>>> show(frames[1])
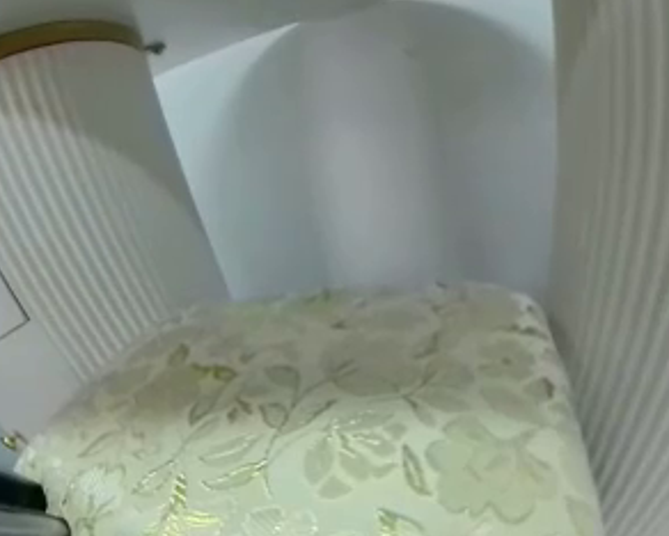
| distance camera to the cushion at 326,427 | 124 mm. |
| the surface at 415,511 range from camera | 91 mm. |
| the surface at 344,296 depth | 220 mm. |
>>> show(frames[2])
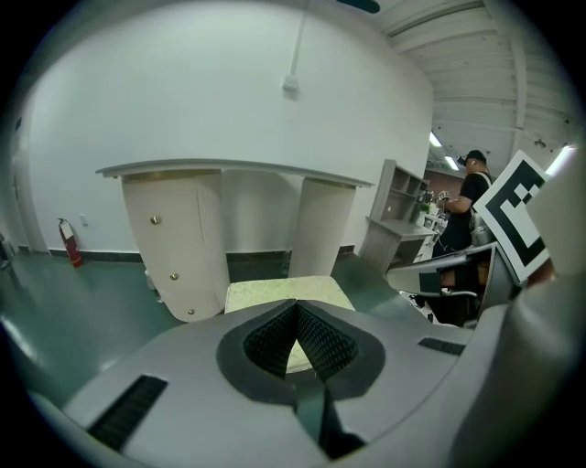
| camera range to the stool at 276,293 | 359 mm. |
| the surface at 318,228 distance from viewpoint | 681 mm. |
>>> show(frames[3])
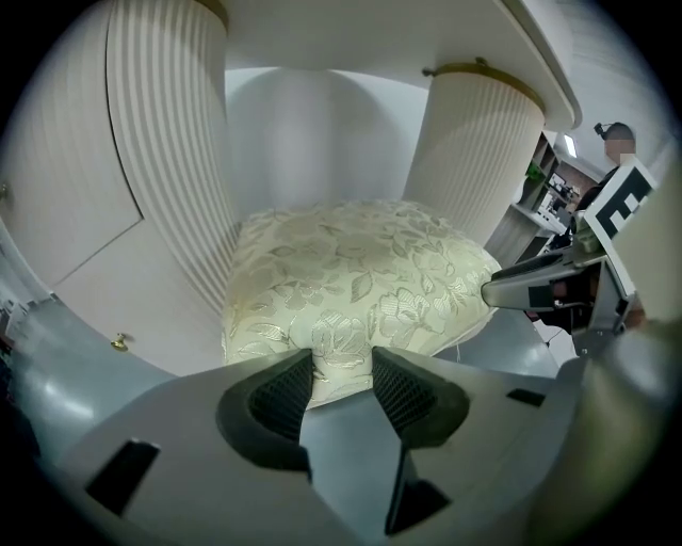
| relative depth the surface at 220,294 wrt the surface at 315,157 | -276 mm. |
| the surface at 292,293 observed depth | 110 mm. |
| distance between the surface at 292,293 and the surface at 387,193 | 696 mm. |
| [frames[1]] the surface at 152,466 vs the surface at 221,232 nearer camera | The surface at 152,466. |
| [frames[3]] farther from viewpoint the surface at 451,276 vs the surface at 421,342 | The surface at 451,276. |
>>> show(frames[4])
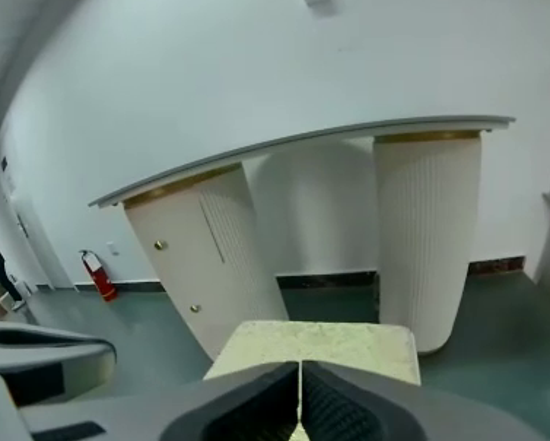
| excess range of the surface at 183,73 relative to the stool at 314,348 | 600 mm. |
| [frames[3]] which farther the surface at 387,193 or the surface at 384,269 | The surface at 387,193. |
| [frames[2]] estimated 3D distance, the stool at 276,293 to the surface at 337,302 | 178 mm. |
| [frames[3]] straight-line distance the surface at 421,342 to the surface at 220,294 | 268 mm. |
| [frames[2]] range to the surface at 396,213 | 1496 mm. |
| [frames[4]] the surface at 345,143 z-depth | 854 mm. |
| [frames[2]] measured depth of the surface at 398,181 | 1267 mm. |
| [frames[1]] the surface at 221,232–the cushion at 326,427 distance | 681 mm. |
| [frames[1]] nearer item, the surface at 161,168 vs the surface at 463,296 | The surface at 463,296. |
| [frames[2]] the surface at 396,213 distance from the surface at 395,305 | 1159 mm. |
